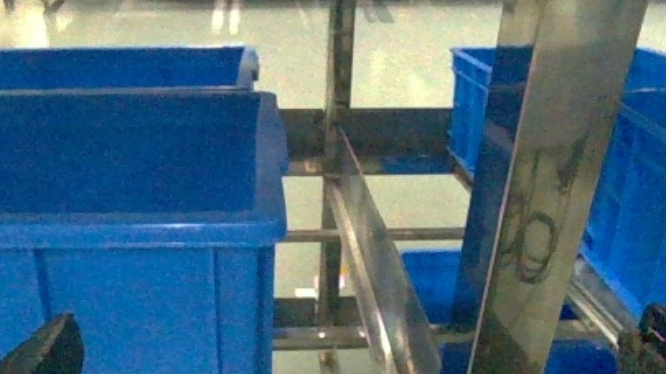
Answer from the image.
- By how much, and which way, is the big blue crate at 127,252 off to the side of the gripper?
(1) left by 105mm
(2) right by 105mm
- 1
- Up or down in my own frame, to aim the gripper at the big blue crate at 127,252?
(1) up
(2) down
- 2
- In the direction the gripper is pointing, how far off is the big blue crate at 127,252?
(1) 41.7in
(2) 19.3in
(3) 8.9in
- 3
